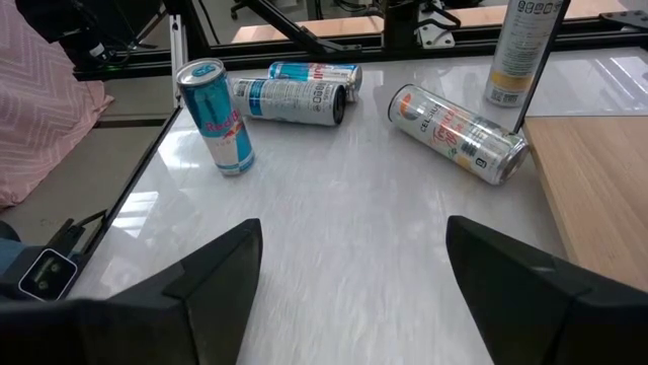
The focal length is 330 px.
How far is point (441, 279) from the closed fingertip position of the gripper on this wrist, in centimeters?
22.5

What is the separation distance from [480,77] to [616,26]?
24.1 centimetres

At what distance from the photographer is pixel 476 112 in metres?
0.444

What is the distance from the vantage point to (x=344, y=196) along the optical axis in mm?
378

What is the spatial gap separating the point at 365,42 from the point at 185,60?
0.314m

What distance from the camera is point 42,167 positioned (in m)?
1.778

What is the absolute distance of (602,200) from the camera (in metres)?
0.281

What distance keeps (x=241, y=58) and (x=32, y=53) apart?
1893mm

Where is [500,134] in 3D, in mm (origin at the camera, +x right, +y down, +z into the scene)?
(182, -47, 334)

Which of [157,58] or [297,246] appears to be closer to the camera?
[297,246]

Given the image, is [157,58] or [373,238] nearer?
[373,238]

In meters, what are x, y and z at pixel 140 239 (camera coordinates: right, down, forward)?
(-0.209, 0.069, 0.374)

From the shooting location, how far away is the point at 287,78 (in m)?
0.463

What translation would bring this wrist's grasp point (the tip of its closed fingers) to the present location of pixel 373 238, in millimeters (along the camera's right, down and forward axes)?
(41, 41, 227)

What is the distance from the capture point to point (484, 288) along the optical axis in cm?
8.5

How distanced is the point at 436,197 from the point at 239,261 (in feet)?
1.027

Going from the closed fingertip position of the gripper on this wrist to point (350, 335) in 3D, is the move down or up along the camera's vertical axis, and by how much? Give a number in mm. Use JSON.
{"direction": "down", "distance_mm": 113}

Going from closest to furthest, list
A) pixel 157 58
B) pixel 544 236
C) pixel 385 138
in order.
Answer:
pixel 544 236, pixel 385 138, pixel 157 58

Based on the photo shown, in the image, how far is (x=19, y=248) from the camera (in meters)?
0.322

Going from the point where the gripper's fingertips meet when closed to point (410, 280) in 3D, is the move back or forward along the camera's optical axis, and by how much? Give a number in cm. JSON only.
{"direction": "forward", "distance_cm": 19.3}

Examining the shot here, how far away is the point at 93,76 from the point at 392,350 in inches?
28.69

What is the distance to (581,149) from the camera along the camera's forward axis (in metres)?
0.321

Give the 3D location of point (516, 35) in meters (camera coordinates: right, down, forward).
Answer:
(0.221, -0.164, 0.370)

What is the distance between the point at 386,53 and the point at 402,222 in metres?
0.333

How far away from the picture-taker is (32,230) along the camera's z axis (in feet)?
4.973

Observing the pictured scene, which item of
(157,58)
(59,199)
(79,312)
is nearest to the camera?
(79,312)

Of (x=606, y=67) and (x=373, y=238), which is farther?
(x=606, y=67)
